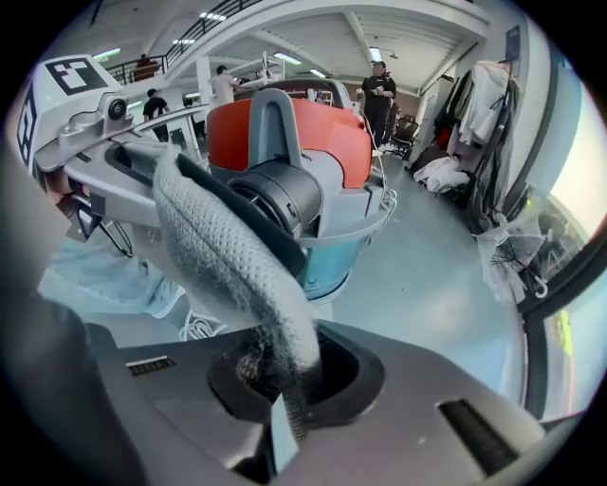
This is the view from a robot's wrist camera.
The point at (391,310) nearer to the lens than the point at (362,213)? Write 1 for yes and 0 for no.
0
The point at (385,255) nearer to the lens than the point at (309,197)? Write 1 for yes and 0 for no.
0
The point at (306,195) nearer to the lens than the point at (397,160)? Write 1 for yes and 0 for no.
1
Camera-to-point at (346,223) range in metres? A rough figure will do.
About 0.15 m from the camera.
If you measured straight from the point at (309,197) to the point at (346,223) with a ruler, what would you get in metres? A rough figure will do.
Estimated: 0.08 m.
